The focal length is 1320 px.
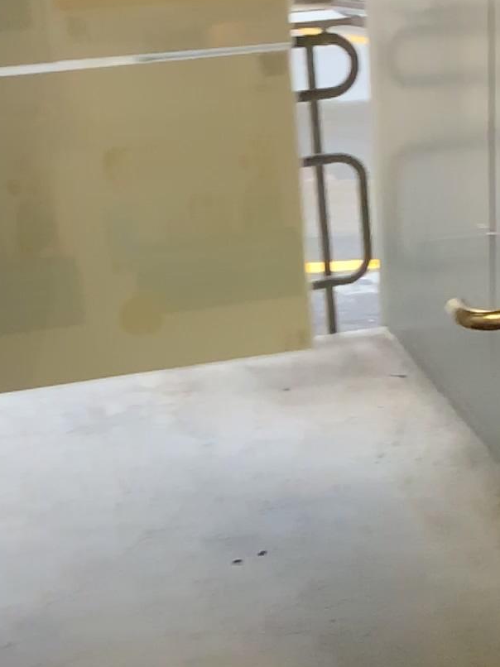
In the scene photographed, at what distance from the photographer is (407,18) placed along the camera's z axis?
3035 millimetres

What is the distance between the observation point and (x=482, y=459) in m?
3.13

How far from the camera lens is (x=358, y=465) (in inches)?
126

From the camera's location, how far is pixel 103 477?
322 cm

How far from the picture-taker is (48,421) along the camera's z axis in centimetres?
352

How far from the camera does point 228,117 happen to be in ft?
4.05

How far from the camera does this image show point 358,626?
8.48ft

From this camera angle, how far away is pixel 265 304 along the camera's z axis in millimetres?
1301

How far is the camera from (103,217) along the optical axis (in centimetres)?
125
